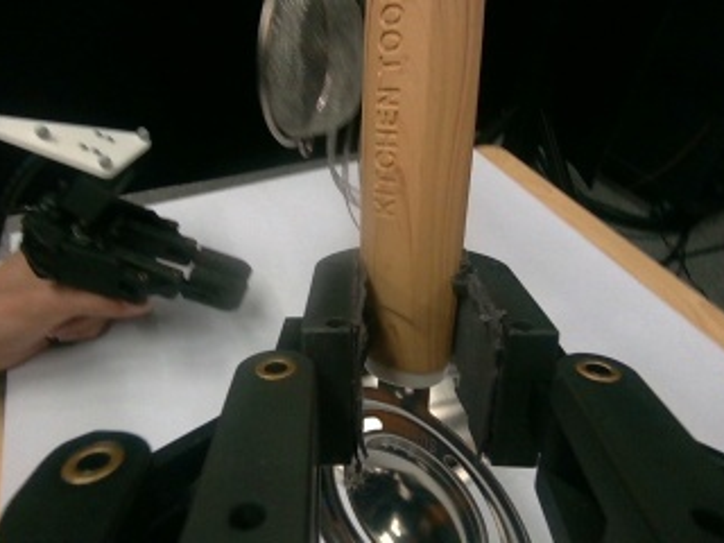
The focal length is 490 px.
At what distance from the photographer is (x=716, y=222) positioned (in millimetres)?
1578

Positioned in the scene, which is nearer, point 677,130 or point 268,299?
point 268,299

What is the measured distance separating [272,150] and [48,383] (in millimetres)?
1112

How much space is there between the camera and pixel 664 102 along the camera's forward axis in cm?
139.7

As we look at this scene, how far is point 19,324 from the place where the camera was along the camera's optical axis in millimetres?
309

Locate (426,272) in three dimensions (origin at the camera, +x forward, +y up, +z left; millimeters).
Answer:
(93, 0, -12)

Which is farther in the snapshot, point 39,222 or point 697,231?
point 697,231

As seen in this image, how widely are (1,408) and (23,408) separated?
0.069 feet

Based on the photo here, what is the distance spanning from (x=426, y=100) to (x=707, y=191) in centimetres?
172.9

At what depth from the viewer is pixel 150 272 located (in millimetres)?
304

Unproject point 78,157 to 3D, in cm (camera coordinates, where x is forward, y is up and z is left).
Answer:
(26.7, 6.3, 15.6)

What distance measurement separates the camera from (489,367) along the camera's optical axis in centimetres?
7.8

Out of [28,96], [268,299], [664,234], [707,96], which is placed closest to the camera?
[268,299]

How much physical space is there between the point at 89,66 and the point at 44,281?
3.094ft

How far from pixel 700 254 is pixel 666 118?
414mm

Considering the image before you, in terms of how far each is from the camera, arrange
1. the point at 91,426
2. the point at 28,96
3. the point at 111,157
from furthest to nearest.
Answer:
the point at 28,96
the point at 91,426
the point at 111,157

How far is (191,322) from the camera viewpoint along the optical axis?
385 mm

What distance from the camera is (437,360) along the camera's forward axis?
0.099 metres

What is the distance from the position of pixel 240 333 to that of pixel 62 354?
5.11 inches

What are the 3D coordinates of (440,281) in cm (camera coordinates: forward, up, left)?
(9.4, -0.2, -1.5)

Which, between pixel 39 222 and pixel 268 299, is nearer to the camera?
pixel 39 222

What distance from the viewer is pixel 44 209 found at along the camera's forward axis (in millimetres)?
292

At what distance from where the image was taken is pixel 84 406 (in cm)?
32.8
